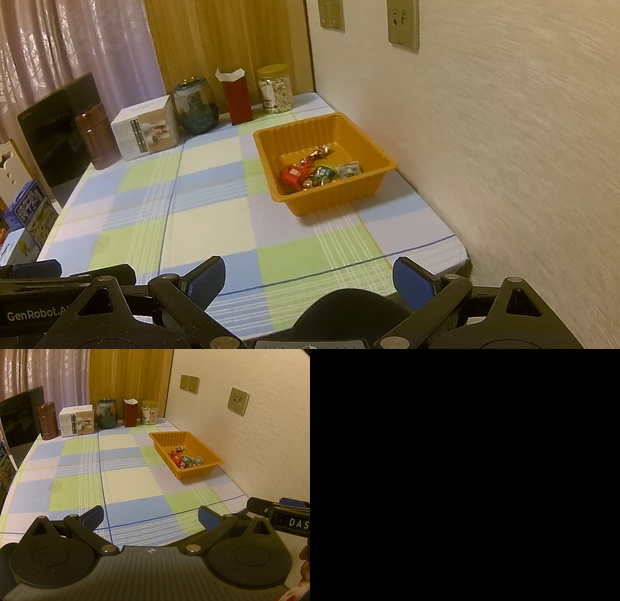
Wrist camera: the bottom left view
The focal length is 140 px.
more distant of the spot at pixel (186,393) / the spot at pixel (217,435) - The spot at pixel (186,393).
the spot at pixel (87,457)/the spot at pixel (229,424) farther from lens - The spot at pixel (87,457).
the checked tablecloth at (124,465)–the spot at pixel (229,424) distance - 43.7 centimeters.
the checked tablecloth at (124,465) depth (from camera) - 53.0 centimeters.
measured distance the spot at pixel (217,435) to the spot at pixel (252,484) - 25.4 centimeters.
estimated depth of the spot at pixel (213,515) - 10.9 centimeters.
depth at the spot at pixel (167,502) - 41.2 centimeters.
